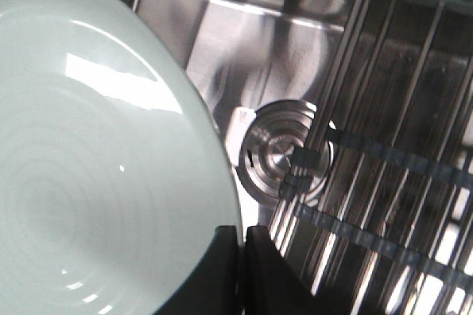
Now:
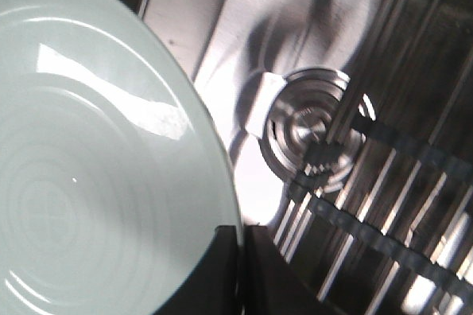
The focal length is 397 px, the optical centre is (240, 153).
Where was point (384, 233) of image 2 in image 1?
[362, 228]
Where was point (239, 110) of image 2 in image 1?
hidden
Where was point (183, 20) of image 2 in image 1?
hidden
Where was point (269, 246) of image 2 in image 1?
on the gripper
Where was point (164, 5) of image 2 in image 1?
hidden
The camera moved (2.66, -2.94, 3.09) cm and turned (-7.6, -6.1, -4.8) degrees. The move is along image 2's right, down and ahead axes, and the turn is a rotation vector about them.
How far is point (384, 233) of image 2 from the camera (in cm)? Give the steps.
Same point in image 1: (362, 228)
Lens distortion: small
Corrected for the turn = (362, 228) rotated by (7.6, 6.1, 4.8) degrees = (403, 188)
Shift in y = 188 - 233 = -45 px
Pixels from centre = 188 - 153 = 35 px
Depth = (focal length * move down - pixels from centre * move ahead) / shift = (397 * (-2.94) - 35 * 3.09) / (-45) = (-1167.18 - 108.15) / (-45) = -1275.33 / (-45) = 28.3 cm
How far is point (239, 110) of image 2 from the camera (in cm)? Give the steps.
Same point in image 1: hidden, so can't triangulate
Estimated depth: about 45.9 cm
